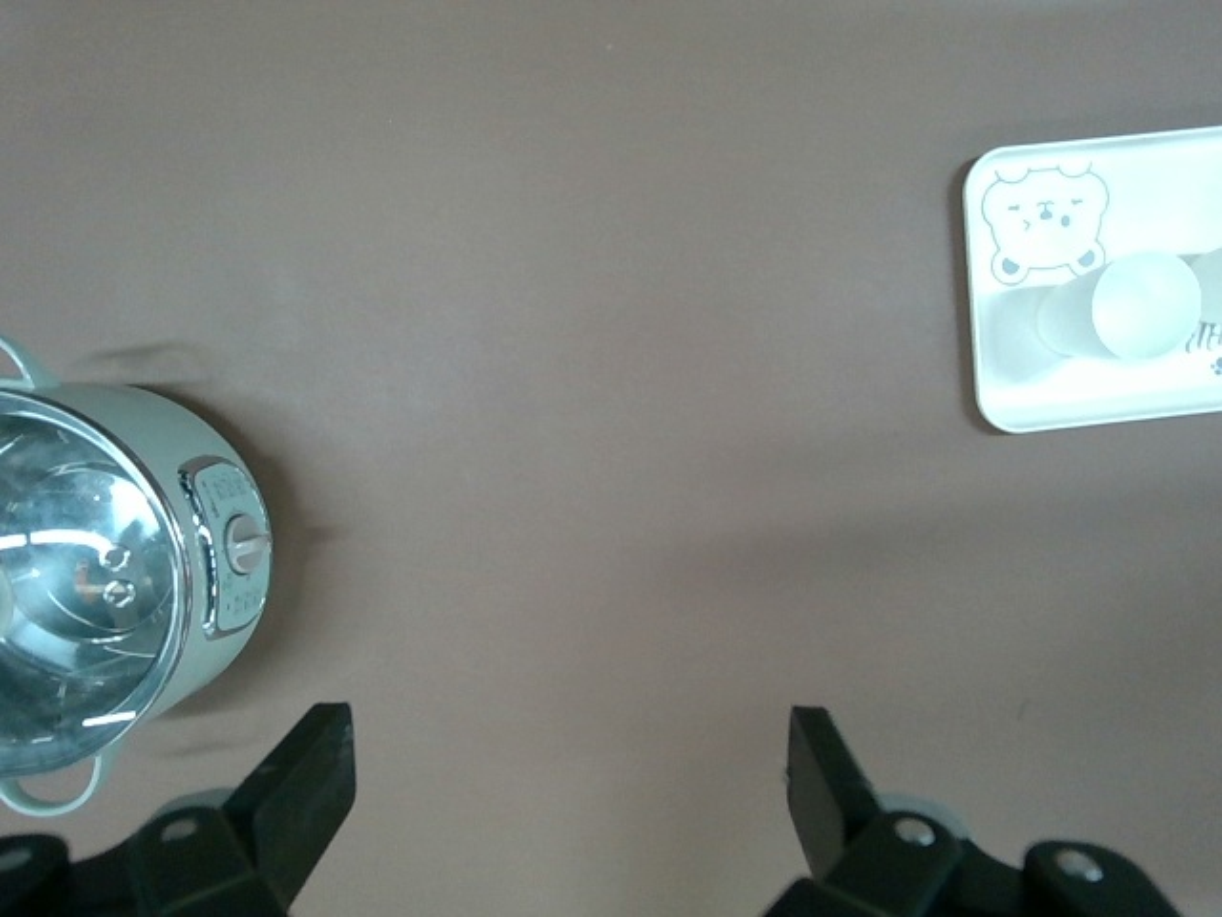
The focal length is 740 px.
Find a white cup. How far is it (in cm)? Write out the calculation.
Position in the image: (1135, 310)
Opposite edges: (1118, 258), (1118, 358)
Size in the image = 358 - 258 = 100 px
Actual size ≈ 6.7 cm
Depth = focal length · actual size / size in the image = 740 · 6.7 / 100 = 49.6 cm
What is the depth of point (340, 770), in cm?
14.7
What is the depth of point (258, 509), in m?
0.524
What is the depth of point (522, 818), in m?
0.608
